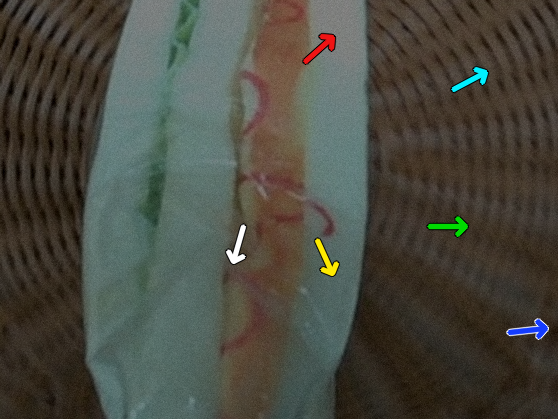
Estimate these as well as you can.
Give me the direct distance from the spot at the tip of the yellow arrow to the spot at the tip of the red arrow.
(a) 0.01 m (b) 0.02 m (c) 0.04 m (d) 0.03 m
c
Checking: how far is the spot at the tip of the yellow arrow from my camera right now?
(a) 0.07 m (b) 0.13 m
b
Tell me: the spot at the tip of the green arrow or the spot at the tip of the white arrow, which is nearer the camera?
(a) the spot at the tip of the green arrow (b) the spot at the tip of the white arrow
b
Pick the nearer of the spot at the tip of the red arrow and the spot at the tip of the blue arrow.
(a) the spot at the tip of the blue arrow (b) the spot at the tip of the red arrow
b
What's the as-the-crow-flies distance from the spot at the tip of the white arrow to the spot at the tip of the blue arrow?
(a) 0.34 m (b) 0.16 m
b
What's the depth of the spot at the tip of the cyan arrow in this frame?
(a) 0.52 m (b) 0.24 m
b
